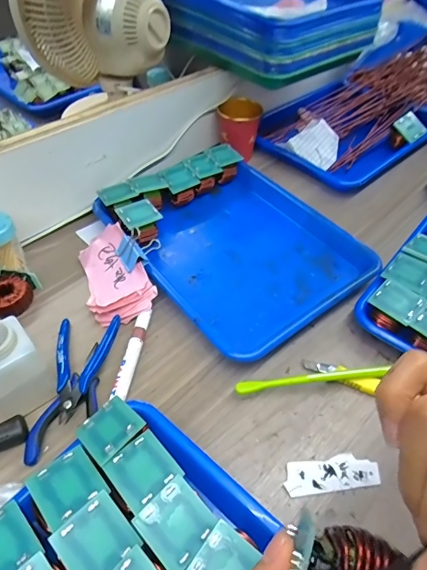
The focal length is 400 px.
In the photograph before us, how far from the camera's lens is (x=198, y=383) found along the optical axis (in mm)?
406

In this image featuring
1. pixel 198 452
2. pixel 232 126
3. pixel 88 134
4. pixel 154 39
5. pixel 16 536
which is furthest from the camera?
pixel 232 126

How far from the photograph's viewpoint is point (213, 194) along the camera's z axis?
2.041 feet

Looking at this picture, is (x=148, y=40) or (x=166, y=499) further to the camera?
(x=148, y=40)

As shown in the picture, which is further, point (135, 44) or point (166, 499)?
point (135, 44)

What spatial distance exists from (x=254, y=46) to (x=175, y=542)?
591mm

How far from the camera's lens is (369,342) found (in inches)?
17.40

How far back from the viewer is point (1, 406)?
1.131 feet

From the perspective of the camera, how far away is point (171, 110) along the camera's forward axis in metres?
0.607

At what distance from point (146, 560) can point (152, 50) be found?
60.6 cm

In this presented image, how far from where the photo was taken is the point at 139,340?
42.3 cm

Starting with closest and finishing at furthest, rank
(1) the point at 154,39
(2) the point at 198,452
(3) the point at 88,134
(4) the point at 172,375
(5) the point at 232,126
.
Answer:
(2) the point at 198,452, (4) the point at 172,375, (3) the point at 88,134, (1) the point at 154,39, (5) the point at 232,126

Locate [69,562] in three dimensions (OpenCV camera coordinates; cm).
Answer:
(-9.4, 18.3, 26.0)

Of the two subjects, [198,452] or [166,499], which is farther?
[198,452]

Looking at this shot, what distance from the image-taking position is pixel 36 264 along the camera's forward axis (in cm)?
51.4

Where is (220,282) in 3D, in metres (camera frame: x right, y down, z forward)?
(0.009, -0.003, 0.494)

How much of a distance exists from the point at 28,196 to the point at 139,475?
37.2 centimetres

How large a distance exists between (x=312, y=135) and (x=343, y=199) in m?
0.121

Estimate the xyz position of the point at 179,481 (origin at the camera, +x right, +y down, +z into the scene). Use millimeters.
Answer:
(-25, 146, 294)

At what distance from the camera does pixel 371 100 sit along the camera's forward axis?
2.748ft

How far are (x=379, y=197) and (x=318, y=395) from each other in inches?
15.93

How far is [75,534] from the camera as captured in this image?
10.58 inches

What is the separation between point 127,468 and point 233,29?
1.918 feet
